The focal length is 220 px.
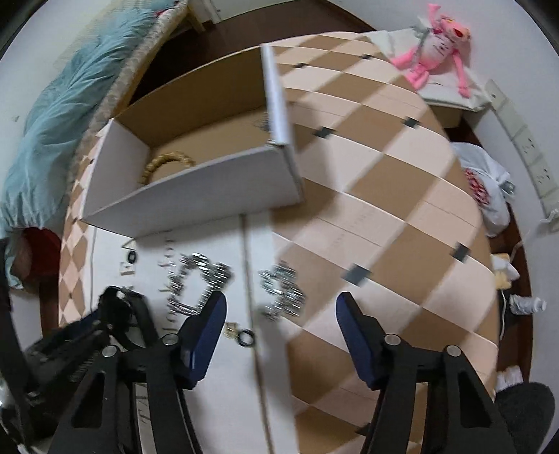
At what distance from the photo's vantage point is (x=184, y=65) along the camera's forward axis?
1.152m

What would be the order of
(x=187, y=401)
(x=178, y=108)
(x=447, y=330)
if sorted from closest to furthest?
(x=447, y=330) < (x=187, y=401) < (x=178, y=108)

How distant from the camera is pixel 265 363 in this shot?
13.4 centimetres

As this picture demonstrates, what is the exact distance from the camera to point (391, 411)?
0.039m

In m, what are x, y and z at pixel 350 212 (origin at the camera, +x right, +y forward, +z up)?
(0.050, 0.151, 0.011)

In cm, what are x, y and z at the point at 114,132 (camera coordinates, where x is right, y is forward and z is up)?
(-17.2, 17.0, 10.2)

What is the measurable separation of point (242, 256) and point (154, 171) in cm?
14.9

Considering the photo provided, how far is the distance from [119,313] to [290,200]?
187mm

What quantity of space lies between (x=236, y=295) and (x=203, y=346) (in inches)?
2.99

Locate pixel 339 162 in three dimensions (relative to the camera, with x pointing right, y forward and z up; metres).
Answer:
(0.046, 0.165, 0.051)

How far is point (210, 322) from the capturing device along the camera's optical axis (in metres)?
0.090

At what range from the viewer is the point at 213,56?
1093 millimetres

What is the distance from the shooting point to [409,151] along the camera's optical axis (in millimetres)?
152

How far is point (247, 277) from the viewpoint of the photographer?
0.156 metres

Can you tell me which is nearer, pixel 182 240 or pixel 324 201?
pixel 324 201

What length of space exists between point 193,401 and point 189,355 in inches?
4.95

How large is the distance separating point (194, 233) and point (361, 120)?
0.572 ft

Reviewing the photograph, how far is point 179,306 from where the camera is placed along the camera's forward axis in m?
0.162

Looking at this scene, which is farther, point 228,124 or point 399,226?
point 228,124

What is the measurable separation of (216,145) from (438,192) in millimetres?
199

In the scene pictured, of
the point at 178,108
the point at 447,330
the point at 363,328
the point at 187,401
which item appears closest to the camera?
the point at 363,328

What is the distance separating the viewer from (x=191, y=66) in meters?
1.120

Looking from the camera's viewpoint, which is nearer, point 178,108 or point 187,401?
point 187,401
